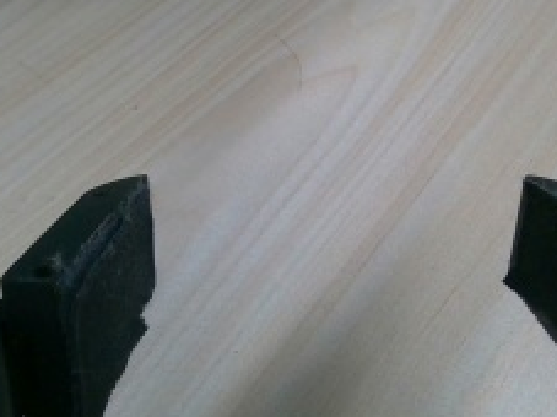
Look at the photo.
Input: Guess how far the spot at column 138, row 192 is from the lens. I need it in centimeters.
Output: approximately 9.5 cm
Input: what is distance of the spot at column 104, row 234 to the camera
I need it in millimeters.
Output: approximately 81 mm
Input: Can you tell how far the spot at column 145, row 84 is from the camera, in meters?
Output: approximately 0.199 m
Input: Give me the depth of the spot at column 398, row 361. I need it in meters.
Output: approximately 0.152 m
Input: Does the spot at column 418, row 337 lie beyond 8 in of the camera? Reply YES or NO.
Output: NO
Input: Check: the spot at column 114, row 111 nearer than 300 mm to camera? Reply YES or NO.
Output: YES
